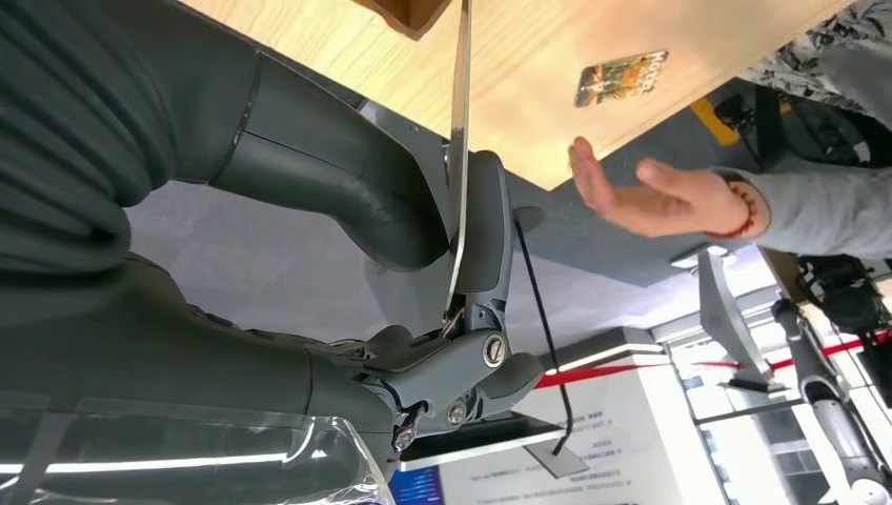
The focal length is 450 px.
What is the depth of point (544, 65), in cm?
41.7
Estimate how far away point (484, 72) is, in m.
0.41
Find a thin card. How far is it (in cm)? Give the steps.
Pixel: (617, 79)
Edges: (576, 88), (661, 70)
Size in the image = sqrt((661 - 576)^2 + (88 - 70)^2) = 87 px
Physical size ≈ 8.7 cm
Depth = focal length * physical size / size in the image = 450 * 8.7 / 87 = 45.0 cm
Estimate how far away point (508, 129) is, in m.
0.49
